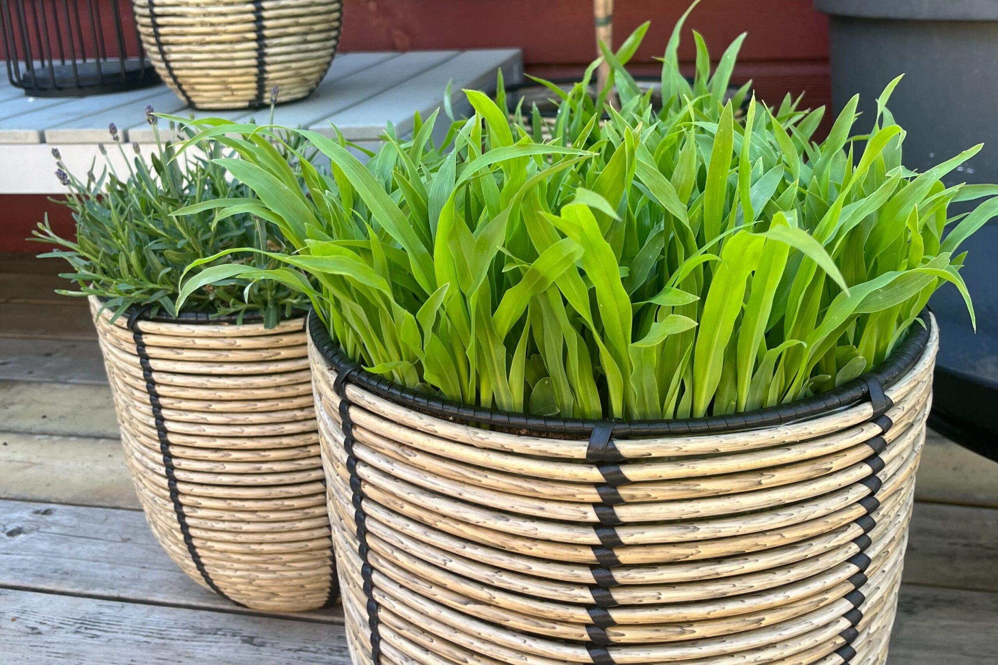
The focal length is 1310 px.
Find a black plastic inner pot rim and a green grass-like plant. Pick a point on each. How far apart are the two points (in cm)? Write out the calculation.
Black plastic inner pot rim: at (632, 430), depth ≈ 76.1 cm
Green grass-like plant: at (619, 249), depth ≈ 80.3 cm
Offset in the image plane ≈ 10.7 cm
Depth offset = 80.3 - 76.1 = 4.2 cm
Straight-line distance = sqrt(offset in the image plane^2 + depth offset^2) = sqrt(10.7^2 + 4.2^2) = 11.5 cm
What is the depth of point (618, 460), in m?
0.759
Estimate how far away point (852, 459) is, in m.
0.783
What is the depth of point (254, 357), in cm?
106.4
